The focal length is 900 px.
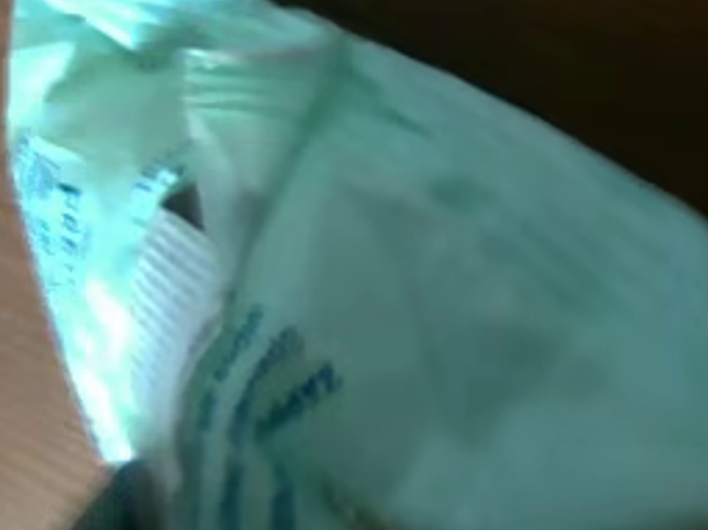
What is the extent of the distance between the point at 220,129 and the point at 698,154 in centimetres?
3.7

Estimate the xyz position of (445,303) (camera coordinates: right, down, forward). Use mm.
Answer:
(7, 3, 69)

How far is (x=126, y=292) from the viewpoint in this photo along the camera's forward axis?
0.08 meters

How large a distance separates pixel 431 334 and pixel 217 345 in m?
0.02

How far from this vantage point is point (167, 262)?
7.4 centimetres

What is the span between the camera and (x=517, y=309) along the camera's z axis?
6.9 cm

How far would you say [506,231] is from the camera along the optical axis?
0.227 feet

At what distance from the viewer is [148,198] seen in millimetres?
76

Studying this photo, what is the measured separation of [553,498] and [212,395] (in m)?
0.03

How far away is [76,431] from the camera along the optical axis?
13.7cm

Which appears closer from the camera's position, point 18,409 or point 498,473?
point 498,473

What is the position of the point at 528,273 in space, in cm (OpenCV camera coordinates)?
(1.3, 0.1, 6.9)

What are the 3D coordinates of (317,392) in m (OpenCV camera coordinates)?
(-0.003, 0.010, 0.069)

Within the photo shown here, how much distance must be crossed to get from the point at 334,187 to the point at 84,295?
0.03 metres

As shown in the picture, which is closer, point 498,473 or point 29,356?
point 498,473

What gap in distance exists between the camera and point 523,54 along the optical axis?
0.07 m

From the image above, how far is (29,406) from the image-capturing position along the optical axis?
141 mm

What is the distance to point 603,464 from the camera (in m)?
0.07

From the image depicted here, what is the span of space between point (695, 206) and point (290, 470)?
0.04 m
